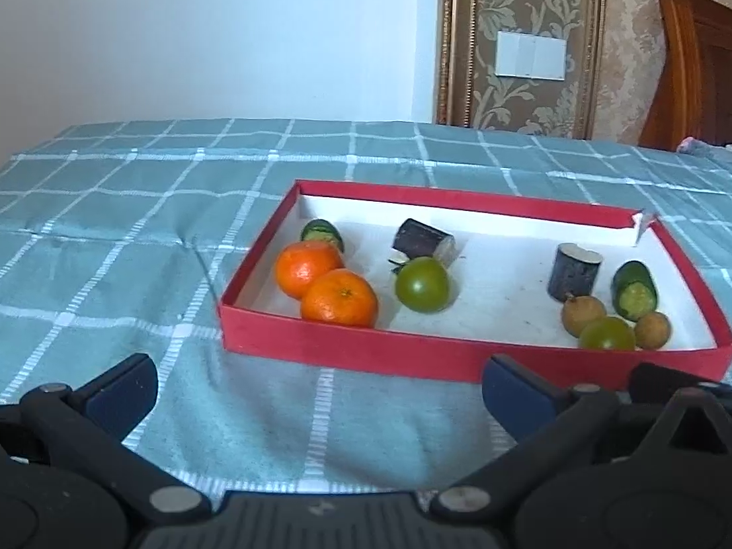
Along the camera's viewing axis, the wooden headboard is 93.3 cm out.
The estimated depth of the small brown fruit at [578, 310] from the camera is 26.9 cm.
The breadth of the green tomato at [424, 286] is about 3.4 cm.
